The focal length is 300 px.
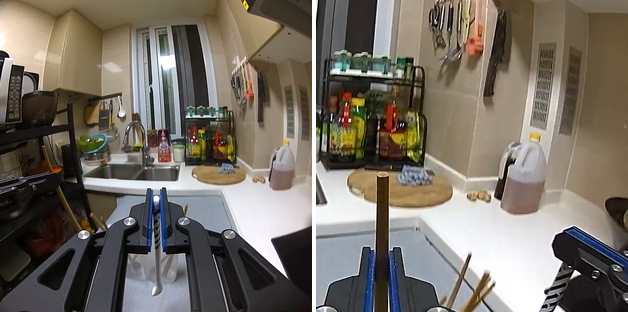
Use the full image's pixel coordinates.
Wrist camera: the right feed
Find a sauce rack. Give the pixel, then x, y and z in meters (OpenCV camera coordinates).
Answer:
[375,129], at (-0.375, -0.107, 1.134)

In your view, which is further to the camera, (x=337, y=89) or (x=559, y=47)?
(x=337, y=89)

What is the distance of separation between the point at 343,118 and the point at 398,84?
0.266 m

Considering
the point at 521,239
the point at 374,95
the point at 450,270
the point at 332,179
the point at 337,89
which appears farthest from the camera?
the point at 374,95

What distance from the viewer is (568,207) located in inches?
42.23

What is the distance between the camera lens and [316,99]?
115.0cm

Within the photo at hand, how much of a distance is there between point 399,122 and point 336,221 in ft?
1.869

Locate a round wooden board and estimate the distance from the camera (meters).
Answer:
(402,193), 0.880 meters

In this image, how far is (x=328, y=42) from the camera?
44.12 inches

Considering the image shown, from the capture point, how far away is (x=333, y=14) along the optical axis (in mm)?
1101

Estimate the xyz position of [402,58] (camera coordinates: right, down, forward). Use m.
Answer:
(-0.261, -0.399, 1.146)

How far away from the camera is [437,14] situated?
1.106m

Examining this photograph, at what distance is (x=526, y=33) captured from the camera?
3.261 ft

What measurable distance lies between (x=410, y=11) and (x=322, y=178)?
32.43 inches

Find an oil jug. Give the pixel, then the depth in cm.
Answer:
(526, 178), 90.8 cm

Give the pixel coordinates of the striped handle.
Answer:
[553, 295]

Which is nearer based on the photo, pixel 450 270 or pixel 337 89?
pixel 450 270

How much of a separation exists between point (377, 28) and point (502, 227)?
0.994 m

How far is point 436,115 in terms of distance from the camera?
1.148 metres

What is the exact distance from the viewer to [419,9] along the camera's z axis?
1225 millimetres

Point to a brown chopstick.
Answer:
[381, 234]

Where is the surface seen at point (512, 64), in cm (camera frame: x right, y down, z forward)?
(14.8, -30.5, 98.7)
